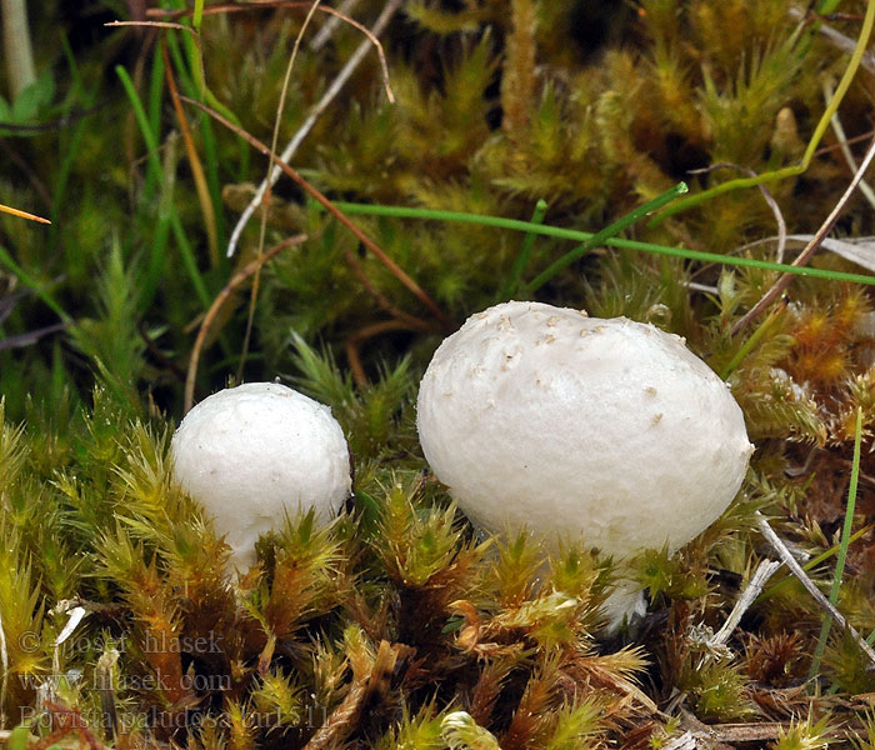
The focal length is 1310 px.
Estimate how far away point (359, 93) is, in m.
0.120
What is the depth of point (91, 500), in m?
0.089
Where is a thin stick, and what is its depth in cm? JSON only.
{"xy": [330, 209], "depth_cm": 10.4}
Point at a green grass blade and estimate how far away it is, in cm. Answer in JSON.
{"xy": [606, 235], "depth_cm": 9.6}
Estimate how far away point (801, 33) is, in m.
0.107
